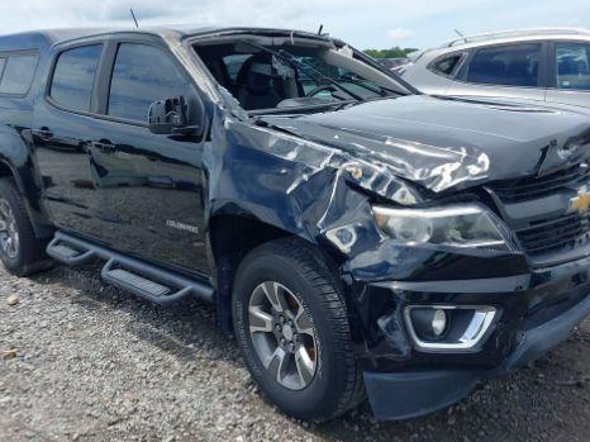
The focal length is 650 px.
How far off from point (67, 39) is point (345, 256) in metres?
3.22

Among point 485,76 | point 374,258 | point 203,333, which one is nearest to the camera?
point 374,258

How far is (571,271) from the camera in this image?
2.73 metres

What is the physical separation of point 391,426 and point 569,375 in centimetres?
99

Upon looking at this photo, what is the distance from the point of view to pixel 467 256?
2.46 m

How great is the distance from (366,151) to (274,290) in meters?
0.78

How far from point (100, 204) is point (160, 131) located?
1.16 meters

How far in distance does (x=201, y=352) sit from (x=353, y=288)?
5.22 feet

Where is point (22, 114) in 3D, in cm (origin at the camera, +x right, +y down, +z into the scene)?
(-207, -81, 500)

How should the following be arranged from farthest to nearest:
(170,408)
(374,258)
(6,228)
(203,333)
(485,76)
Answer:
(485,76), (6,228), (203,333), (170,408), (374,258)

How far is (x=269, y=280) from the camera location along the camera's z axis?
2968 millimetres

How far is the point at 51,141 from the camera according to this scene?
182 inches

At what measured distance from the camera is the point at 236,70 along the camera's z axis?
3.88 meters

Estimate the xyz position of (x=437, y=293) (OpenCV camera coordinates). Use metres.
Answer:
(0.54, 0.27, 2.47)

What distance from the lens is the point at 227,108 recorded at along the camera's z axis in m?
3.29

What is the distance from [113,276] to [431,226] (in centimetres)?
229

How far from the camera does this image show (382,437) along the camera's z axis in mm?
2954

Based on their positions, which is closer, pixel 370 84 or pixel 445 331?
pixel 445 331

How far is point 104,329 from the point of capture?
4.29 meters

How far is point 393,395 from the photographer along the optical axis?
258 centimetres

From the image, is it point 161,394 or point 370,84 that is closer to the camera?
point 161,394

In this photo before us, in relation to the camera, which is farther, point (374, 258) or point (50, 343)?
point (50, 343)

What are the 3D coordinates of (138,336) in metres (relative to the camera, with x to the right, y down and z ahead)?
(-0.98, 0.72, 4.15)
